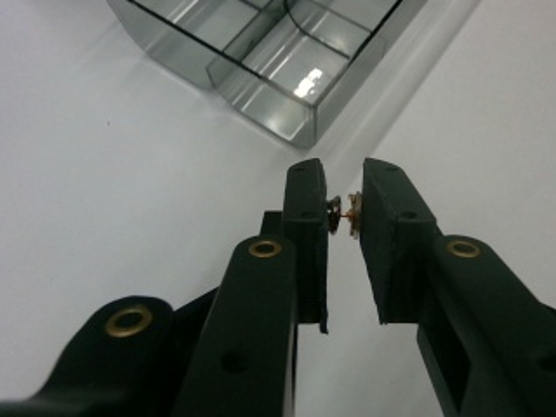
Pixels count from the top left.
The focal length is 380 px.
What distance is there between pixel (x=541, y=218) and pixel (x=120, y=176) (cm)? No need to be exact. Looks like 21 cm.
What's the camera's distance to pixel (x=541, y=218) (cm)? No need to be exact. It's 17 cm away.
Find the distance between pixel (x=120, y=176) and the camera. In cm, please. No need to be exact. I'd estimate 20 cm.
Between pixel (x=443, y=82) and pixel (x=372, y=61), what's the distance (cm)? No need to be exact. ~4 cm
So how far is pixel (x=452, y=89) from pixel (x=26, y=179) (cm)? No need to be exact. Straight line: 23 cm.
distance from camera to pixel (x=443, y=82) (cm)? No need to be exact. Around 20 cm.
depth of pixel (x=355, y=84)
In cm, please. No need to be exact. The depth is 18 cm.
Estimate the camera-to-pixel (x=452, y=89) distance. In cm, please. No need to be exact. Somewhere near 19 cm.
